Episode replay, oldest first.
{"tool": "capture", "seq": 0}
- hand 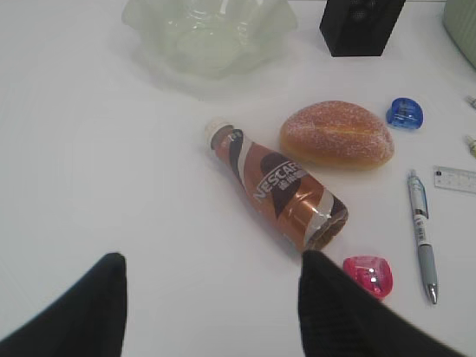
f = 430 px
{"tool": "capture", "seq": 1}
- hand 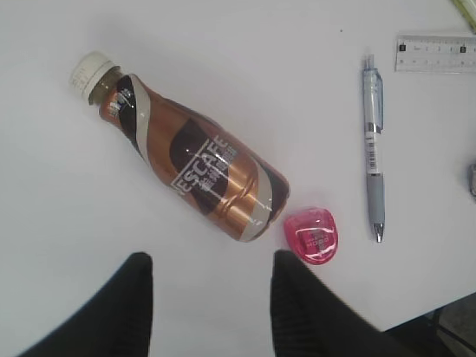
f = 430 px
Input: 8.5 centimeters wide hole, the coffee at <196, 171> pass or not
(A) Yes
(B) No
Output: A
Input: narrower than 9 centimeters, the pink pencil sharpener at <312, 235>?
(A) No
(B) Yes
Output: B
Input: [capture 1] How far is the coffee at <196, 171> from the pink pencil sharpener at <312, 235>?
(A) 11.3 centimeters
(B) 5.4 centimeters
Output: A
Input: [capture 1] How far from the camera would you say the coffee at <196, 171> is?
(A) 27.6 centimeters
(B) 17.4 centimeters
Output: A
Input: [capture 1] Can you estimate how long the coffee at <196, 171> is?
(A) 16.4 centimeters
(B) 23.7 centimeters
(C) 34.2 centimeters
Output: A
